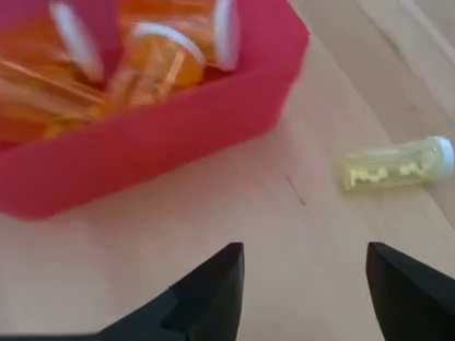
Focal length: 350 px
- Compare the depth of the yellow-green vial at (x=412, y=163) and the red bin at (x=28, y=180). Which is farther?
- the yellow-green vial
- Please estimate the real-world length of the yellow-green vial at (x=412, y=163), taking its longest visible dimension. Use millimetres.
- around 66mm
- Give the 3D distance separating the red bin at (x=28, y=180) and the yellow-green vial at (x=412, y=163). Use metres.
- around 0.200m
